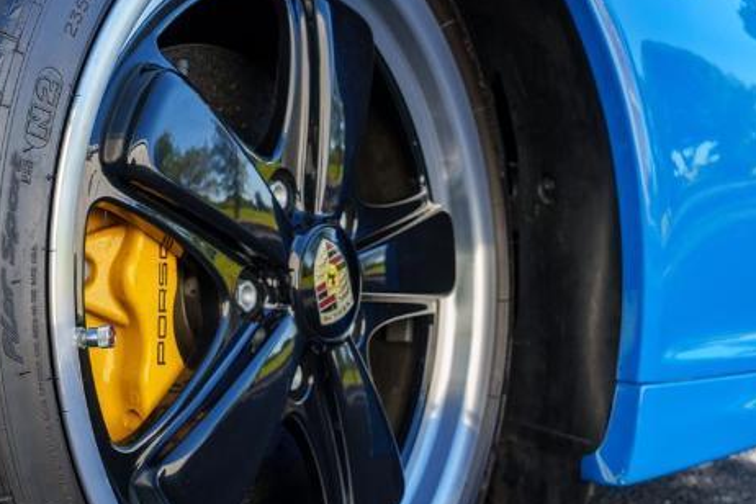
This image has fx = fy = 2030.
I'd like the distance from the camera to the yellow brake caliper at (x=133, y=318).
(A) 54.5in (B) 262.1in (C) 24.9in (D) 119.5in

A

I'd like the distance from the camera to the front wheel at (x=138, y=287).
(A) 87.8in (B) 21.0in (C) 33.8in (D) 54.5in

D

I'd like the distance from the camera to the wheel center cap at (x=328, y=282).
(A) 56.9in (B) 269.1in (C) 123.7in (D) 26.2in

A

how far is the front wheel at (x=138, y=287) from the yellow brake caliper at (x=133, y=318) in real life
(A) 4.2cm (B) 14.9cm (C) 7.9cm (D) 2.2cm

D

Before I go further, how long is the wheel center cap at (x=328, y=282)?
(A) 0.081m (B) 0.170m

A

